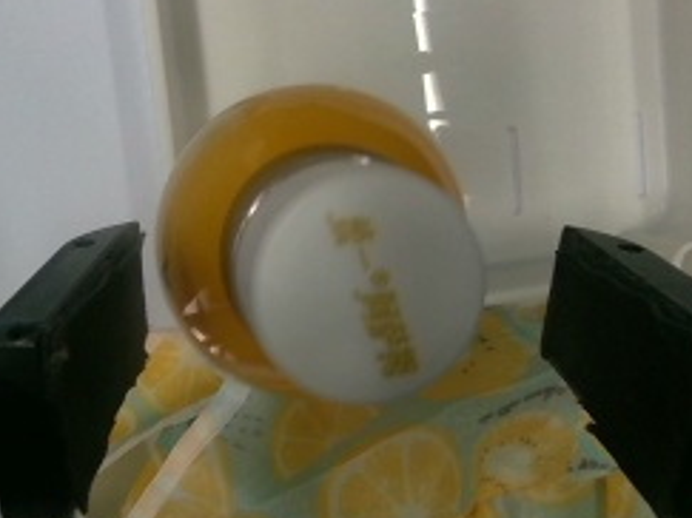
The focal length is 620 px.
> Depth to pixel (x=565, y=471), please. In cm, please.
It's 22 cm away.
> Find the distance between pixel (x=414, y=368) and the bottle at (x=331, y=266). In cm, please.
Just about 2 cm.
